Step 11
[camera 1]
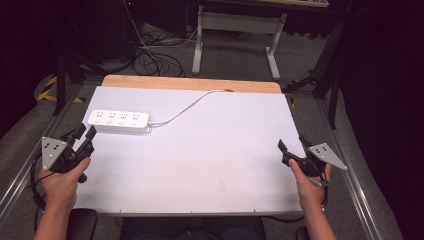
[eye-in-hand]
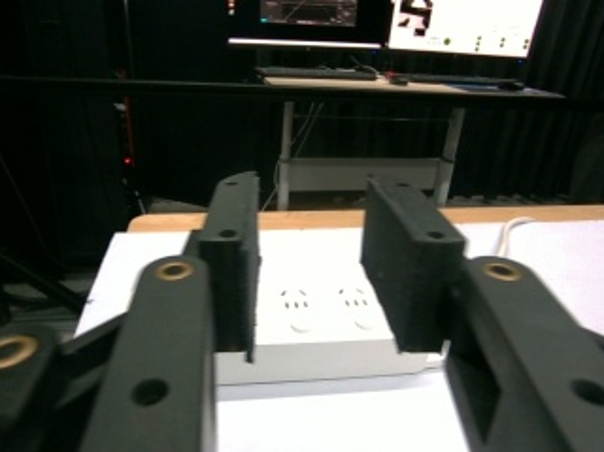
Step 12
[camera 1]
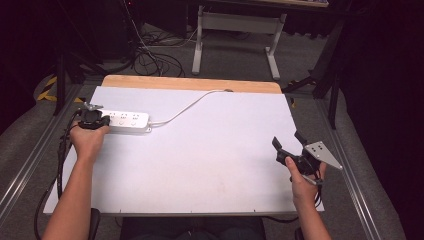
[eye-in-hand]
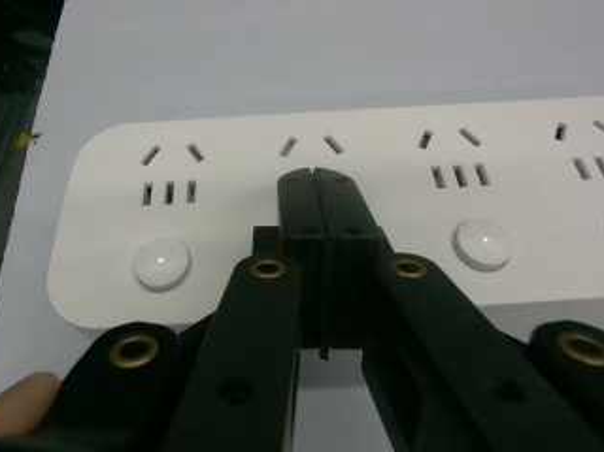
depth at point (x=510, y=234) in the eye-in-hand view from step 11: 0.51 metres
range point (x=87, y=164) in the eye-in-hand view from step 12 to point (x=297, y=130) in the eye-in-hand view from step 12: 0.06 metres
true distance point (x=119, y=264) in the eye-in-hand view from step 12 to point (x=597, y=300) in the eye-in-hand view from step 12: 0.12 metres
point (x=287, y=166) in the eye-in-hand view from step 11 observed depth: 1.79 metres
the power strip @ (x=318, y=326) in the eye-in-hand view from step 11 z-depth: 0.26 metres
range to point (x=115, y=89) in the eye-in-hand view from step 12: 0.19 metres
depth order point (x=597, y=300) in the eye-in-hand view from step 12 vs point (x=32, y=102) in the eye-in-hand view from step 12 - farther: Point (x=32, y=102) in the eye-in-hand view from step 12
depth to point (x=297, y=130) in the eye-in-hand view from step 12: 0.13 metres
